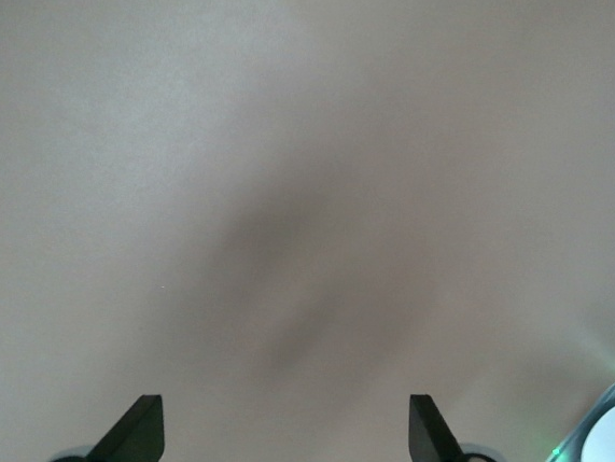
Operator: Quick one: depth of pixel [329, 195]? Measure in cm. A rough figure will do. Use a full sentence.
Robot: The z-distance from the camera to pixel [329, 195] is 41 cm.
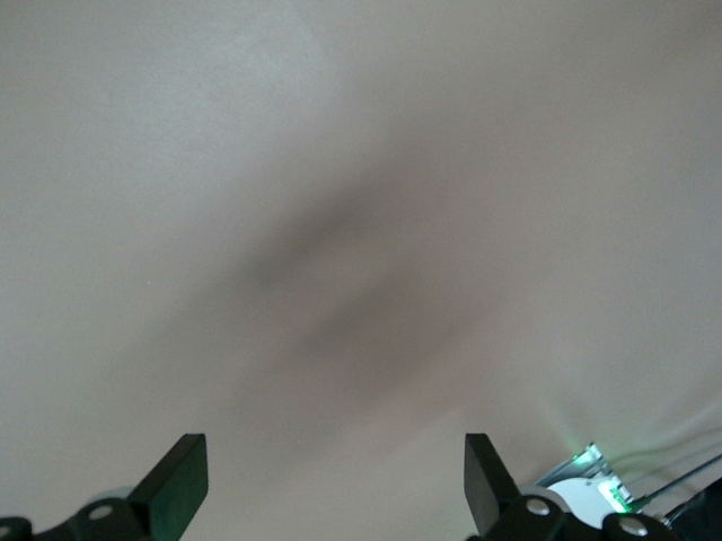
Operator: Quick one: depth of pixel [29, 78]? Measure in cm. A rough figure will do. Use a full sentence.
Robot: The z-distance from the camera to pixel [29, 78] is 36 cm.
